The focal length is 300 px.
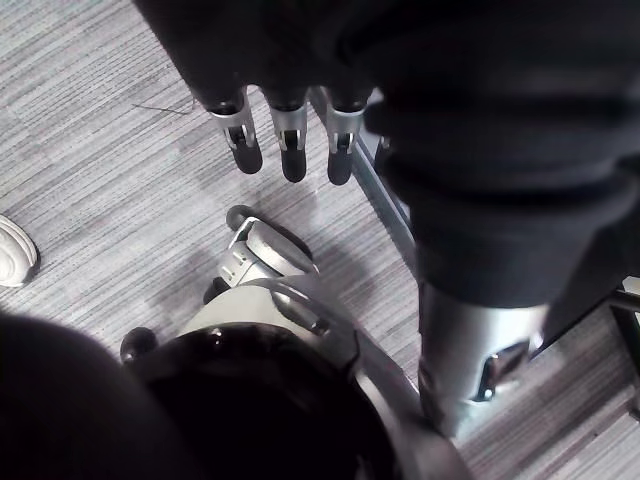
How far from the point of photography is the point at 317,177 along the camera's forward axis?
0.608 meters

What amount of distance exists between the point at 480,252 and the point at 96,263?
675mm

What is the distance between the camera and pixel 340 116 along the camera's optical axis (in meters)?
0.134

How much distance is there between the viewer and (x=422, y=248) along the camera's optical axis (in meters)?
0.082

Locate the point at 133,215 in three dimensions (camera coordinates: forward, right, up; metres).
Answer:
(0.563, -0.363, 0.062)

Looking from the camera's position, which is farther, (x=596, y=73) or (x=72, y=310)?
(x=72, y=310)

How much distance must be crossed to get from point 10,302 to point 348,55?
2.496 ft

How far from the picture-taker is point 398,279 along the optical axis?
64.8 centimetres

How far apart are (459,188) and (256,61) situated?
0.065 metres

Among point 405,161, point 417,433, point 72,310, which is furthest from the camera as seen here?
point 72,310

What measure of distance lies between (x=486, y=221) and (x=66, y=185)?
0.702 m

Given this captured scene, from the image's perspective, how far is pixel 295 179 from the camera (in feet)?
0.649

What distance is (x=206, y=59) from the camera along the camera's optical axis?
87 millimetres

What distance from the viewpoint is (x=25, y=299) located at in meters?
0.545

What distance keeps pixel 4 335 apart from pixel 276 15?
0.350ft

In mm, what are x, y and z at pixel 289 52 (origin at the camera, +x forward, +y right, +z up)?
(76, -10, 49)

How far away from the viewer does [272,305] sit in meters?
0.205

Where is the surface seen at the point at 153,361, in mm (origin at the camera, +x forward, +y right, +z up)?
(147, -85, -54)

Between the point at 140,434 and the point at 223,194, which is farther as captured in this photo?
the point at 223,194

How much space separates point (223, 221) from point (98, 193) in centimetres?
22.2

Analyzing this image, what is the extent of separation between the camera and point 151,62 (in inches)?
21.52

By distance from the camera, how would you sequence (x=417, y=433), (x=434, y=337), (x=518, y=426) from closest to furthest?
(x=434, y=337), (x=417, y=433), (x=518, y=426)

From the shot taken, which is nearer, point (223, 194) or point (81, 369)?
point (81, 369)
